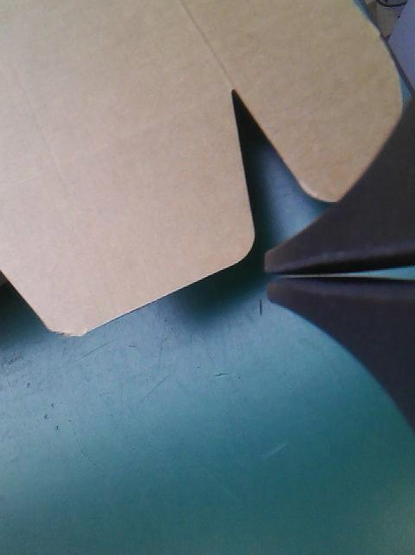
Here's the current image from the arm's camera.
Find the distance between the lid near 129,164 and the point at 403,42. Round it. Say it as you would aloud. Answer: Nineteen centimetres
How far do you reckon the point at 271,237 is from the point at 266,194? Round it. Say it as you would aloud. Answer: Three centimetres
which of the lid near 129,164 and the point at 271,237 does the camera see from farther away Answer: The point at 271,237
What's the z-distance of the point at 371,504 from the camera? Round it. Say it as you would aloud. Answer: Twenty-five centimetres
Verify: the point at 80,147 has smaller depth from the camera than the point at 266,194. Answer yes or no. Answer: Yes
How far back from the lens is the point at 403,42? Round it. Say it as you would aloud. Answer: Twenty-eight centimetres
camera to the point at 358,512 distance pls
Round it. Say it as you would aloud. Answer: Twenty-five centimetres
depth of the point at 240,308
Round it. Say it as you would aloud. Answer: Twenty-nine centimetres
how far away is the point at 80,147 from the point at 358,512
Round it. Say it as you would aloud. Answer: Twenty-five centimetres
